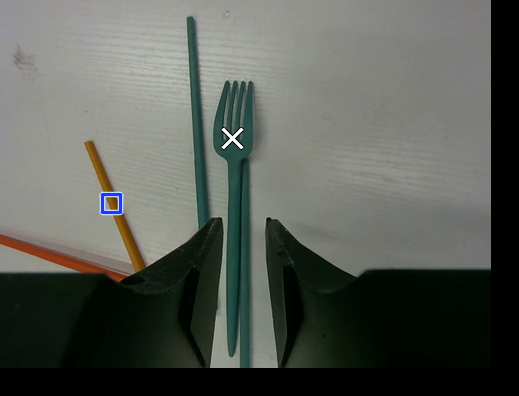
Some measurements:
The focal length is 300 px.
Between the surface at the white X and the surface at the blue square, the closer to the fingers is the surface at the white X.
